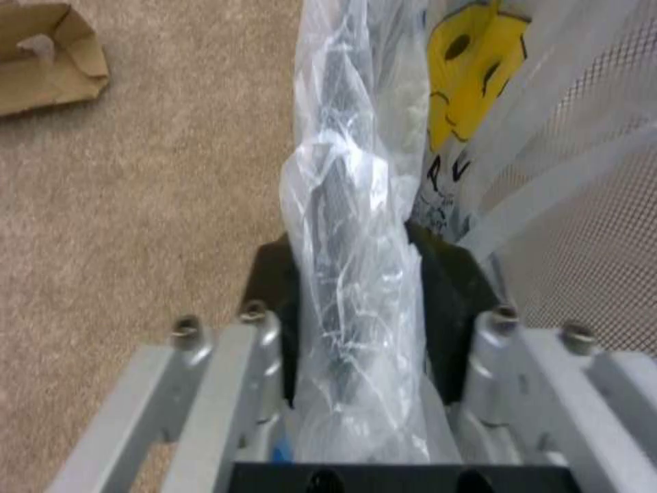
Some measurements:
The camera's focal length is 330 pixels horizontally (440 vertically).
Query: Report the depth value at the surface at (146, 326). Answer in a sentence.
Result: The z-distance from the camera to the surface at (146, 326) is 12.4 inches.
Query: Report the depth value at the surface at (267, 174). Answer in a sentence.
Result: The distance between the lens and the surface at (267, 174) is 13.8 inches.
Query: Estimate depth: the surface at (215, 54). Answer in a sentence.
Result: The distance between the lens and the surface at (215, 54) is 14.4 inches.
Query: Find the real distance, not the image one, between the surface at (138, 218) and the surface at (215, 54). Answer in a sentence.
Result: The Euclidean distance from the surface at (138, 218) to the surface at (215, 54) measures 6.2 inches.
